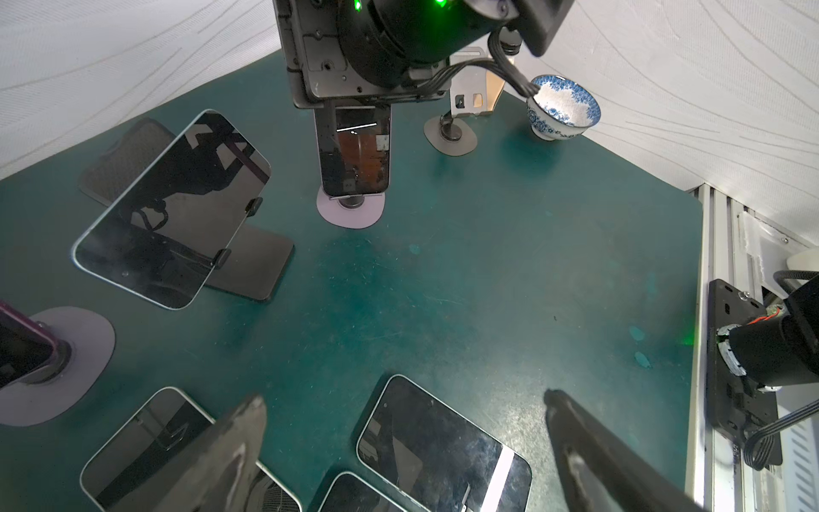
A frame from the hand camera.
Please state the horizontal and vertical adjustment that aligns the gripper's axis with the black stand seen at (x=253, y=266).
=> Move the gripper 0.152 meters left and 0.060 meters down.
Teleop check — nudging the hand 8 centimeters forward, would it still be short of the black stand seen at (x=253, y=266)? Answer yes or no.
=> Yes
